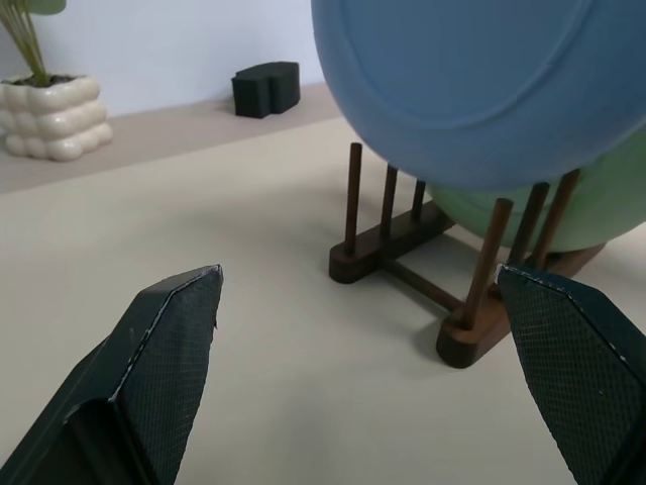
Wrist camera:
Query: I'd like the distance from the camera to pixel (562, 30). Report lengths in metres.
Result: 0.136 m
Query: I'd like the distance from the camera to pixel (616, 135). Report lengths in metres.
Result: 0.153 m
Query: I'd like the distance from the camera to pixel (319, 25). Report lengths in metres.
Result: 0.213 m
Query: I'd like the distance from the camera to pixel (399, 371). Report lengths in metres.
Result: 0.208 m
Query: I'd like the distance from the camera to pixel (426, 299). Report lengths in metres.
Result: 0.258 m
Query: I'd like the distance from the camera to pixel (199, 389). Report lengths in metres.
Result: 0.085 m
